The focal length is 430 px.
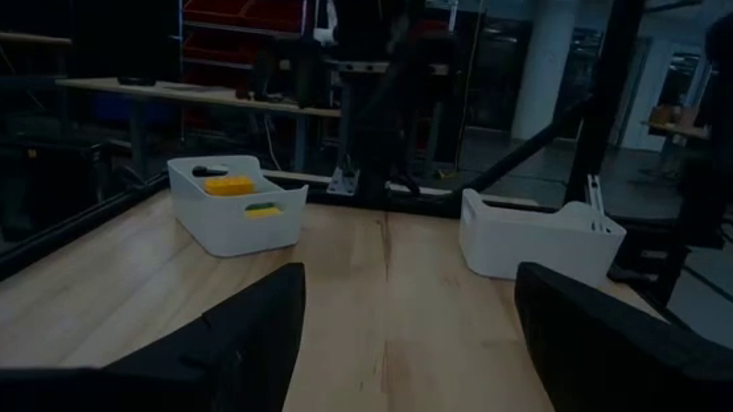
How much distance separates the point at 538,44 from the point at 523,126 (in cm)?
80.2

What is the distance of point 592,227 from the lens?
0.603m

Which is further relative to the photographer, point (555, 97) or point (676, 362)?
point (555, 97)

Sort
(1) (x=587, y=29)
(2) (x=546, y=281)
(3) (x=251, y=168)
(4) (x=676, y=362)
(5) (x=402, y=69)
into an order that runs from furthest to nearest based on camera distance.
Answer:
(1) (x=587, y=29)
(3) (x=251, y=168)
(5) (x=402, y=69)
(2) (x=546, y=281)
(4) (x=676, y=362)

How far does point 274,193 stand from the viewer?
0.536 metres

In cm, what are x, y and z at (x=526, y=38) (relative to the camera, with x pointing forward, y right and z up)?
(417.5, 157.4, 164.4)

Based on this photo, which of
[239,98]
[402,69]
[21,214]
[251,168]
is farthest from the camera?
[239,98]

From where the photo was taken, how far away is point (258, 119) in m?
3.124

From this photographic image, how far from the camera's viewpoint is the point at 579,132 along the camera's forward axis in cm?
72.7

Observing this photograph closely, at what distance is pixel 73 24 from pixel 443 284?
348.1 centimetres

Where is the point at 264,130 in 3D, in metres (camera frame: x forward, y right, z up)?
(3.124, -0.735, 0.549)

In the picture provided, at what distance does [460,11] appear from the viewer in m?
3.879

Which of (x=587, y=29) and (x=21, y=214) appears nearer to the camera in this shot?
(x=21, y=214)

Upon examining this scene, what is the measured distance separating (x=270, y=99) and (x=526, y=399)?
9.030ft

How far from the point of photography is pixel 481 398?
34.1 cm

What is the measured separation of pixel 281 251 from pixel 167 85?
2984 mm

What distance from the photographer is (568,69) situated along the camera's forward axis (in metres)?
4.249

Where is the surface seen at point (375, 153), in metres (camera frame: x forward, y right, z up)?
(0.726, 0.016, 0.088)

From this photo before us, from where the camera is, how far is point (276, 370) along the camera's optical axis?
8.5cm

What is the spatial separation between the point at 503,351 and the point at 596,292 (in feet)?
1.142

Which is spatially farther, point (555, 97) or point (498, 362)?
point (555, 97)

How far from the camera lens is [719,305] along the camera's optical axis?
7.950 ft

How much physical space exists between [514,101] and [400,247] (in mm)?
4121
